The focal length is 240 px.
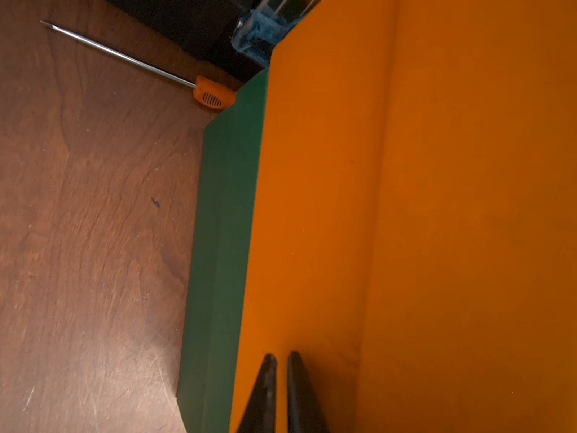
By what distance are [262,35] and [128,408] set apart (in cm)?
29.1

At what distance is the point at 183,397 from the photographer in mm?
208

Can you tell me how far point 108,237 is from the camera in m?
0.189

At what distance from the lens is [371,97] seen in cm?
7.8

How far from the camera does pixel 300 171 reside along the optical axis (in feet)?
0.321

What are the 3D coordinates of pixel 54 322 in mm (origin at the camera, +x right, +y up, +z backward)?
(-171, -72, -173)

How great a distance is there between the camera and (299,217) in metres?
0.096

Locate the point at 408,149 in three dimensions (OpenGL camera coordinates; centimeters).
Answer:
(3.4, 1.8, -7.0)

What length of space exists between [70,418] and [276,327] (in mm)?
209

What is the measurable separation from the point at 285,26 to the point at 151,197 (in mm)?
159

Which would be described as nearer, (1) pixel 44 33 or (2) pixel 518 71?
(2) pixel 518 71

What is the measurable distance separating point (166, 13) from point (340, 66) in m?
0.157

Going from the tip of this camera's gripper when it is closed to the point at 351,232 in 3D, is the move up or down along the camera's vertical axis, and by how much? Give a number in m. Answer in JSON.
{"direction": "up", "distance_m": 0.047}

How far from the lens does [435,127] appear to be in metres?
0.063

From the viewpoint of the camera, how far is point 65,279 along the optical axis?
17.5 cm

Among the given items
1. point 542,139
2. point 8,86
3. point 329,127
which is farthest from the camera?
point 8,86

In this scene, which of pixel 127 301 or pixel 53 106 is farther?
pixel 127 301

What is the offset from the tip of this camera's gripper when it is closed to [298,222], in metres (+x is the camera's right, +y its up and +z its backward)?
(0.005, 0.050, -0.002)

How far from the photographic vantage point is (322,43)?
0.094 meters

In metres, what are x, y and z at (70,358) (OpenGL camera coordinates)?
(-0.165, -0.100, -0.178)

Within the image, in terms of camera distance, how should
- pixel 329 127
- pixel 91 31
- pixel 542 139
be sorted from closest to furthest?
pixel 542 139
pixel 329 127
pixel 91 31

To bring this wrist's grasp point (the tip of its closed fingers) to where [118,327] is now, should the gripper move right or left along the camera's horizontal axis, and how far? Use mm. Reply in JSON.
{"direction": "left", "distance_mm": 139}

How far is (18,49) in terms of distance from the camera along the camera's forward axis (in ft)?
0.515

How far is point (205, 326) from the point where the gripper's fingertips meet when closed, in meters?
0.104

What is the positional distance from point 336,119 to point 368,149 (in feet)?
0.057

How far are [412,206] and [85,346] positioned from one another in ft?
0.800
